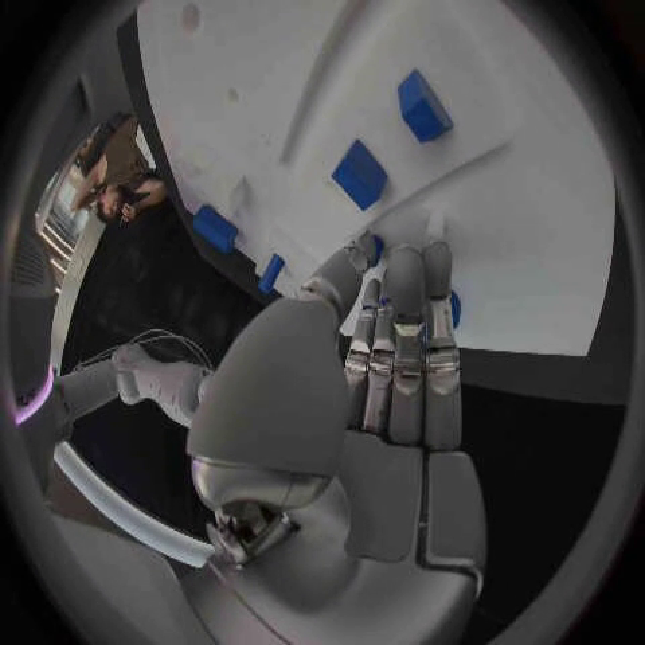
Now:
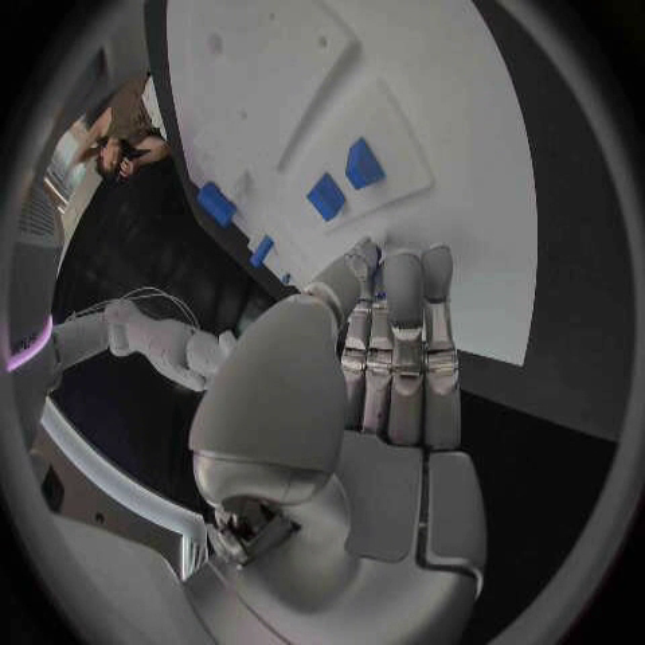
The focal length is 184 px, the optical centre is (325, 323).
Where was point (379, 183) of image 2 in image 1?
[444, 137]
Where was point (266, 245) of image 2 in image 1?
[276, 265]
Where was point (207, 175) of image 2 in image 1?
[200, 196]
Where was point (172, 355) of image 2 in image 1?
[183, 399]
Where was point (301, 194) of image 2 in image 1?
[317, 187]
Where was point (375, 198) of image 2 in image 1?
[433, 165]
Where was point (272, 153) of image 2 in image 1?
[273, 139]
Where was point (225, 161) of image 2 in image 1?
[217, 172]
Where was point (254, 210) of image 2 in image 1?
[258, 227]
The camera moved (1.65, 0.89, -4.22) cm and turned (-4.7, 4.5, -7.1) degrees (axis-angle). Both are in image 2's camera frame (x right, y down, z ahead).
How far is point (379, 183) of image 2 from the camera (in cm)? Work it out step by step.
Same point in image 1: (444, 137)
Lens distortion: too large to triangulate
Depth by eye ≈ 9.0 cm
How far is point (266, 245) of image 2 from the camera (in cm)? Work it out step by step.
Same point in image 1: (276, 265)
Lens distortion: too large to triangulate
Depth by eye ≈ 22.9 cm
